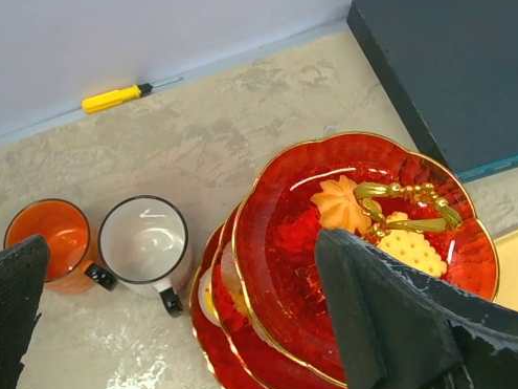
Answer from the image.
### Knock the gold handle into the orange mug seen at (x=50, y=217): which way does the orange mug seen at (x=50, y=217) go on camera, right or left?
left

### A robot ignoring depth compares the image sizes of the white mug seen at (x=145, y=251) and the gold handle. Would it underestimate or overestimate the true size of the white mug seen at (x=145, y=251) relative to the gold handle?
underestimate

### Would a gripper moving from the gold handle to the white mug seen at (x=145, y=251) need to go rightward in the frame?
no

### If depth is the z coordinate along the optical axis, pointing away from the lens, is the depth of the orange mug seen at (x=50, y=217) lower than that of the gold handle?
no

### Coming at the white mug seen at (x=145, y=251) from the same side as the orange mug seen at (x=50, y=217): is that the right or left in the camera image?
left

